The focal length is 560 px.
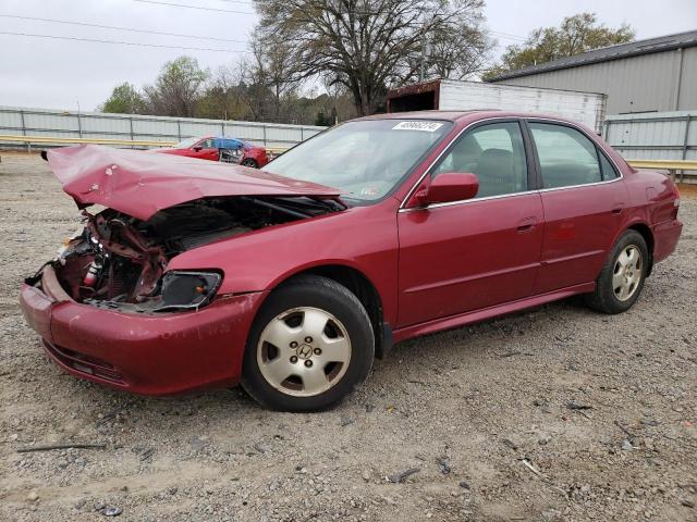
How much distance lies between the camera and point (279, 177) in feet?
11.1

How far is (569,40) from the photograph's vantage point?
51.4 meters

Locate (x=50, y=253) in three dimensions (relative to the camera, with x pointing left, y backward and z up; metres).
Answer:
(3.14, -5.96, 0.07)

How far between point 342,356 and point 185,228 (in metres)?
1.08

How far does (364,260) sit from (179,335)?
1.00 meters

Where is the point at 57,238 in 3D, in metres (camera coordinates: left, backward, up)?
(3.52, -6.83, 0.27)

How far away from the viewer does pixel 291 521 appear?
2.08m

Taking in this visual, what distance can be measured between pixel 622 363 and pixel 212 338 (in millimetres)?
2603

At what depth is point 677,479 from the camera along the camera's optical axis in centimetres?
239

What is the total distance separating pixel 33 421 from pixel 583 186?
3.72m

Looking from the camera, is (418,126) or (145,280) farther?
(418,126)

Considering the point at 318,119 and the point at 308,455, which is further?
the point at 318,119

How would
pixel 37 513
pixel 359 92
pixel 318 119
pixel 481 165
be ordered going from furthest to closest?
pixel 318 119 > pixel 359 92 > pixel 481 165 > pixel 37 513

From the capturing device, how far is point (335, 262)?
9.28 ft

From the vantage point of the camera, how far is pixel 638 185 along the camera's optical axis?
450cm

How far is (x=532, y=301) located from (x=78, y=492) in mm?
2881

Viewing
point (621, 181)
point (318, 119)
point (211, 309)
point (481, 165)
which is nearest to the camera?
point (211, 309)

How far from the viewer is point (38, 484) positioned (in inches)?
88.5

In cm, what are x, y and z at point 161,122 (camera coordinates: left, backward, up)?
(1024, -3097, 761)

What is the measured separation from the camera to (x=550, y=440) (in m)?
2.69

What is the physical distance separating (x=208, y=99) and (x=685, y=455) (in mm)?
56084

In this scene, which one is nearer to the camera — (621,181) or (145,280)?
(145,280)

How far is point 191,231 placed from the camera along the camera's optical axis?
298cm
